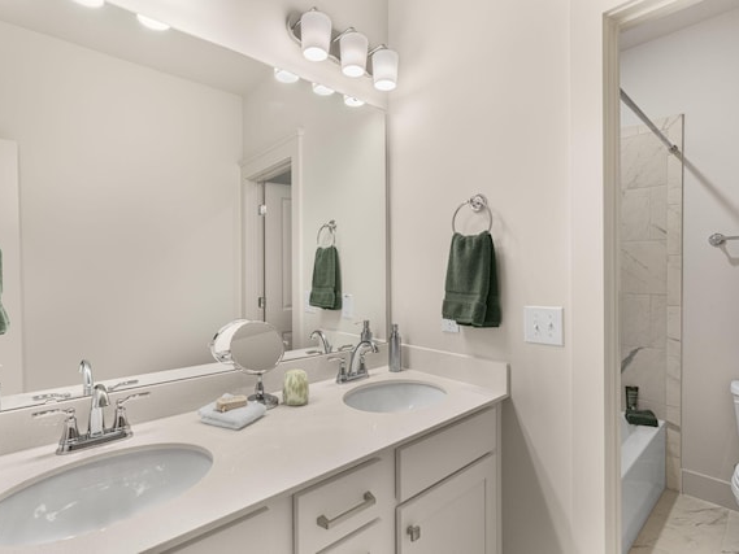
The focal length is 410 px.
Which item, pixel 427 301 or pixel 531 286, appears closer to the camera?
pixel 531 286

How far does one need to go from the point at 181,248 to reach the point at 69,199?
0.31m

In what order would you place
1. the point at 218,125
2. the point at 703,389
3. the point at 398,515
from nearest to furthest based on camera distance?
1. the point at 398,515
2. the point at 218,125
3. the point at 703,389

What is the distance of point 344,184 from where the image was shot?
1.78 m

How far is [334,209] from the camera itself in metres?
1.74

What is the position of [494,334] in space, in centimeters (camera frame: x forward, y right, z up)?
(149, 45, -21)

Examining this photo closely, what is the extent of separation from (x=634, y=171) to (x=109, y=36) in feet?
8.78

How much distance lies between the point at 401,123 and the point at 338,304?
0.83 m

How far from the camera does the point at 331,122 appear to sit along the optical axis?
1.71 metres

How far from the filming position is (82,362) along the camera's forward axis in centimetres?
109

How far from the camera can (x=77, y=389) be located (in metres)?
1.09

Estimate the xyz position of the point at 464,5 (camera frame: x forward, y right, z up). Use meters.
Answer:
(1.56, 0.36, 1.02)

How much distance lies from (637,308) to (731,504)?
1100mm

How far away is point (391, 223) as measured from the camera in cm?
186

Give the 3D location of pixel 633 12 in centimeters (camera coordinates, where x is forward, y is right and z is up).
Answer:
(118, 75, 76)

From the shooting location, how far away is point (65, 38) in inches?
42.4

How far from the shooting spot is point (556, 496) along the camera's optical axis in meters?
1.33

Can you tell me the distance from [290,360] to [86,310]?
66 centimetres

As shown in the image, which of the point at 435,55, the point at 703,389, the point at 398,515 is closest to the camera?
the point at 398,515

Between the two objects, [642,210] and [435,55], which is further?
[642,210]

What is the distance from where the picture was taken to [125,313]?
3.89ft

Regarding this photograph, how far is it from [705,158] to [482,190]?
162 cm

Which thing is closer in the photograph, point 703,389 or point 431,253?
point 431,253
